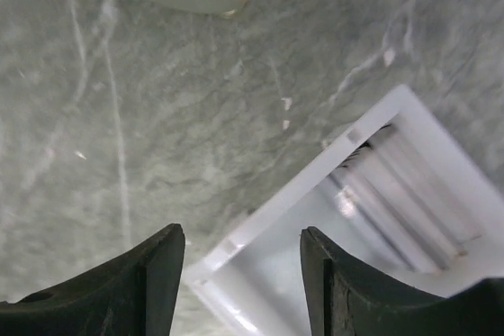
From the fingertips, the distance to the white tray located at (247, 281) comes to 5.5 inches.
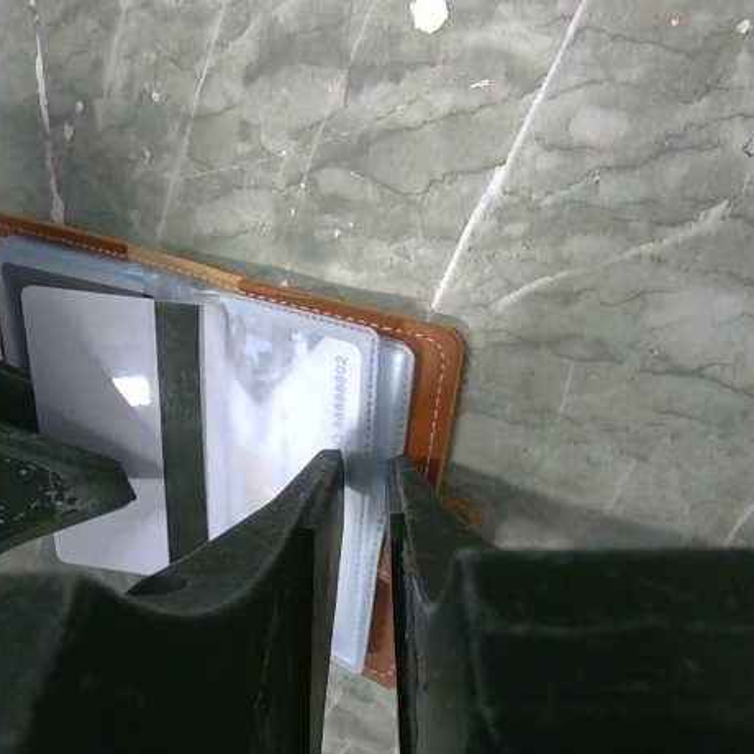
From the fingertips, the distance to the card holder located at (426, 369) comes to 1.0 inches.
